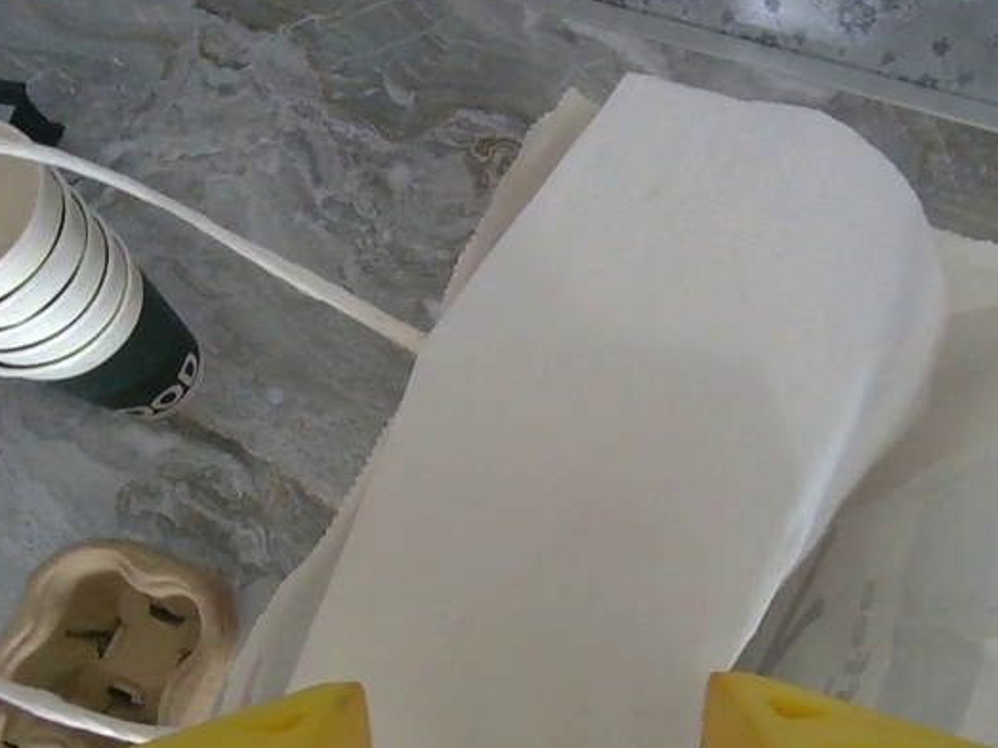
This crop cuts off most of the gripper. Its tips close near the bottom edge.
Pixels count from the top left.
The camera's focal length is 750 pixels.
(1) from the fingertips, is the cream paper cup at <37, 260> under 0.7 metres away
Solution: Yep
